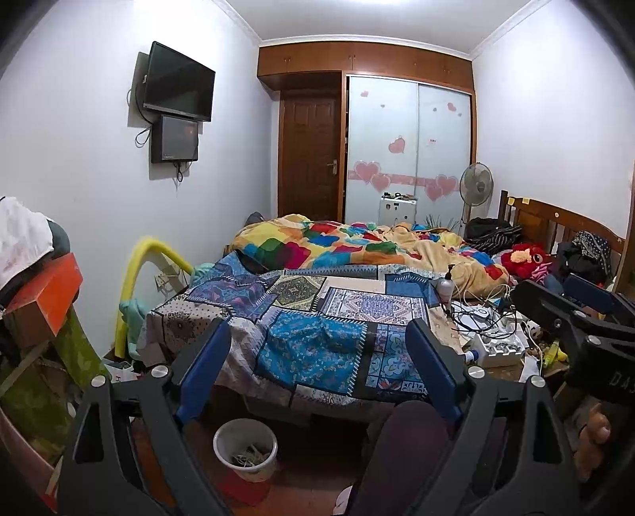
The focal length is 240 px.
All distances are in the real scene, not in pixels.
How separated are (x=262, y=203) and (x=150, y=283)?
2.022 m

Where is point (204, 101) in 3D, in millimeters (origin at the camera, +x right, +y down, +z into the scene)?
(-806, -1100, 1335)

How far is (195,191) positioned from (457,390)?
6.130 ft

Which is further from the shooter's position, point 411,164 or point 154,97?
point 411,164

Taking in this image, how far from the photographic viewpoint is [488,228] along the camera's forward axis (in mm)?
1430

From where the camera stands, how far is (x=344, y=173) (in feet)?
8.175

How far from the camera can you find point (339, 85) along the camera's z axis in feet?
8.278

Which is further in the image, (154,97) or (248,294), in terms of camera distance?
(154,97)

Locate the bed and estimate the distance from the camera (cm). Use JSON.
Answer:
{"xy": [317, 344], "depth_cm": 60.1}

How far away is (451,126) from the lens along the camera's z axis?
214.4cm

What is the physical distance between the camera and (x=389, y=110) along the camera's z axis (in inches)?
86.40

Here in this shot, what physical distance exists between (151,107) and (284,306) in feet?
4.037

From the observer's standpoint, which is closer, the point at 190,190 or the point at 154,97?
the point at 154,97

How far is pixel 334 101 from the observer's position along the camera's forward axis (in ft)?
8.990

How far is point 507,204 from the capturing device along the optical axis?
1535mm

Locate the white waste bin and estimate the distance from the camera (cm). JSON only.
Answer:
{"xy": [245, 447], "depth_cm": 60.5}

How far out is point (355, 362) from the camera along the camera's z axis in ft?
1.884

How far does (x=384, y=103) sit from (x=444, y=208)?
134.5 cm

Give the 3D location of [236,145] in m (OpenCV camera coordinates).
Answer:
(-0.798, -1.087, 2.120)

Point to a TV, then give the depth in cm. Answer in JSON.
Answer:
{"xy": [178, 83], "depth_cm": 102.2}
